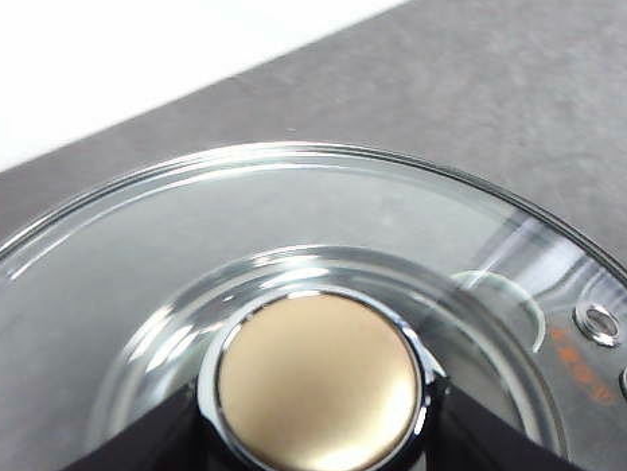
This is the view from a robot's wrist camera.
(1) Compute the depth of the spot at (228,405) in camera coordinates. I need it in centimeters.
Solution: around 10 cm
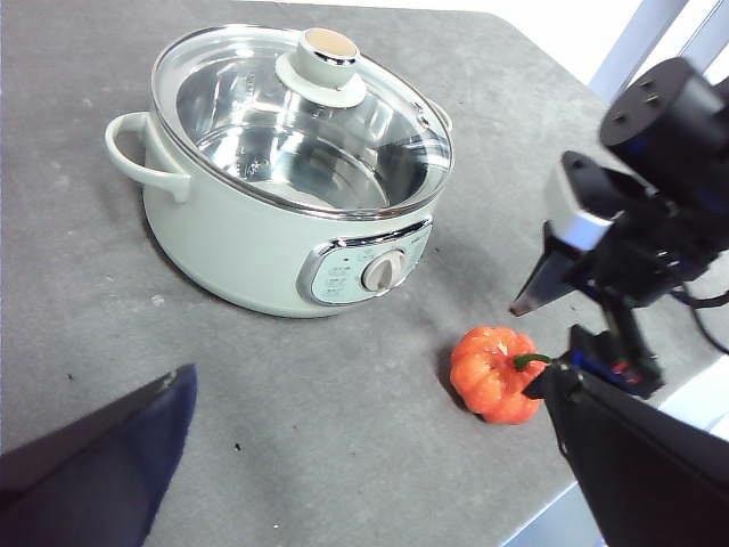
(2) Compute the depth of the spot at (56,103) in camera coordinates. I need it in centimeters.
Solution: around 53 cm
